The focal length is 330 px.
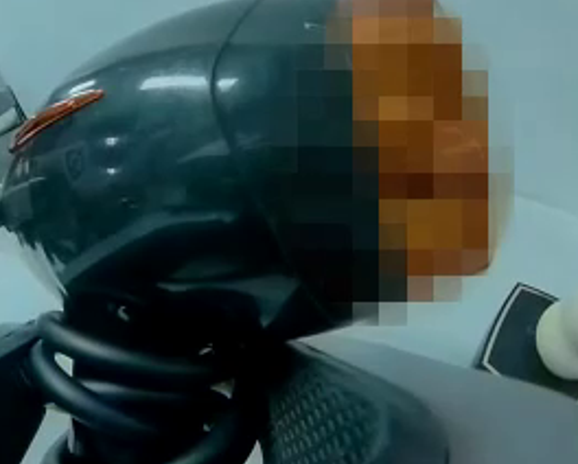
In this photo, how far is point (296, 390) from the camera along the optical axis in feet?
0.315

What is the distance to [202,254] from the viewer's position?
7.5cm

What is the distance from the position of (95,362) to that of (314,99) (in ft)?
0.287

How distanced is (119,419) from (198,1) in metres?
0.400

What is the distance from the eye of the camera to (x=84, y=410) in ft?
0.251

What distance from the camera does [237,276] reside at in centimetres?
7.9

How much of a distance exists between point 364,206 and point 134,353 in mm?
70

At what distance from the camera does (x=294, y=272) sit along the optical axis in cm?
8.0

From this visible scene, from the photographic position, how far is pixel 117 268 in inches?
2.97

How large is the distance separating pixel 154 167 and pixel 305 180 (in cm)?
3.3

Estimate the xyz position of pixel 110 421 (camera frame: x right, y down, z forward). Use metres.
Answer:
(-0.044, 0.055, 0.079)

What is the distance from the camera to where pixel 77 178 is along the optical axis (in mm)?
69

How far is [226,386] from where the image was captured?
9.8 cm

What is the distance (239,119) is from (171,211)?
25mm

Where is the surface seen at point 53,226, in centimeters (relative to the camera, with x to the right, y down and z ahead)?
(-6.1, 0.1, 7.3)

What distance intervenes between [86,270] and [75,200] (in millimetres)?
19

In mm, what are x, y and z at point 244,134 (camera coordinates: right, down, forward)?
(-9, -20, 67)

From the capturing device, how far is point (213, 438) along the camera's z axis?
90 mm
